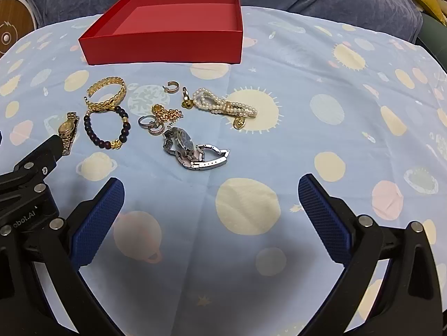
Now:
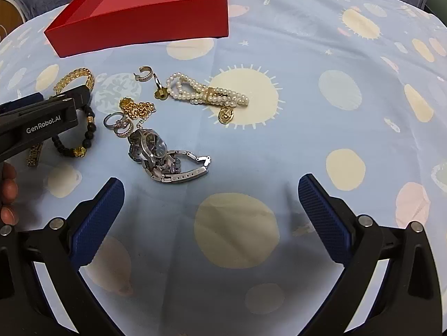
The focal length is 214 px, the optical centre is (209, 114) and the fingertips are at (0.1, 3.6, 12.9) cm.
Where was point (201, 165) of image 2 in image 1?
[222, 156]
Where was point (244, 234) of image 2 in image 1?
[254, 209]
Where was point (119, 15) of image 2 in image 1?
[153, 36]
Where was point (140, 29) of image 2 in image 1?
[166, 50]
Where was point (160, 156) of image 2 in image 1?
[189, 149]
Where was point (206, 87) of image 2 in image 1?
[224, 101]
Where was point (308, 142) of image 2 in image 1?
[301, 145]
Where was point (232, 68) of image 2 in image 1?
[243, 89]
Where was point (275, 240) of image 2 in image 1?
[278, 214]
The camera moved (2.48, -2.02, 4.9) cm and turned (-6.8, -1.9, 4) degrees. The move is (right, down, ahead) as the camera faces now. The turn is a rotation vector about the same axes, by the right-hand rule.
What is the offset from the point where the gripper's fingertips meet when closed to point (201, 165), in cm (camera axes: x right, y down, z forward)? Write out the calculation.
Same point in image 1: (222, 156)
Lens distortion: small
With the camera's turn undone = (222, 156) rotated by (6.8, 1.9, -4) degrees = (231, 129)
Parallax in y = 129 - 165 = -36 px
Pixels from centre = 129 - 114 = 15 px
Depth = (focal length · move down - pixels from centre · move ahead) / parallax = (214 · (-2.02) - 15 · 4.9) / (-36) = (-432.28 - 73.5) / (-36) = -505.78 / (-36) = 14.0 cm
Right of the camera = (x - centre x) · depth / focal length = (201 - 209) · 14.0 / 214 = -0.5 cm
Down from the camera = (y - centre y) · depth / focal length = (165 - 114) · 14.0 / 214 = 3.3 cm
From the fingertips = (right, down, depth) - fingertips = (-0.5, 3.3, 14.0) - (0.1, 3.6, 12.9) = (-0.6, -0.3, 1.1) cm
Is that point where the fingertips would close? maybe
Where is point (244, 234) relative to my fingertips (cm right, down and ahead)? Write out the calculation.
Same point in image 1: (254, 209)
Lens distortion: too large to triangulate
Estimated depth ≈ 11.7 cm
Right of the camera ≈ 2.2 cm
Down from the camera ≈ 7.5 cm
From the fingertips = (right, down, depth) - fingertips = (2.2, 7.5, 11.7) - (0.1, 3.6, 12.9) = (2.1, 3.9, -1.2) cm
Is that point where the fingertips would close? no
